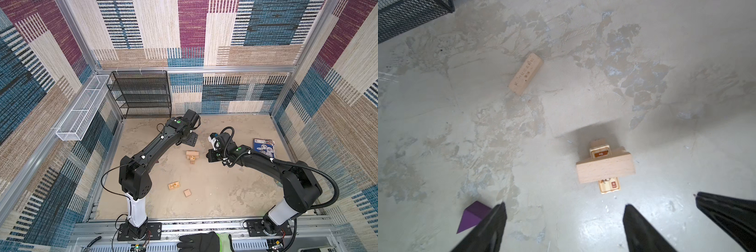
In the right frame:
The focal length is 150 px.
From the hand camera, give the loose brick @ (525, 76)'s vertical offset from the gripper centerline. up: 1.2 cm
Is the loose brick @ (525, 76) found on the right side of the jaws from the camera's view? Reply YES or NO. NO
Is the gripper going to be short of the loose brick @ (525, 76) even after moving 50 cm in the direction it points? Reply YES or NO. NO
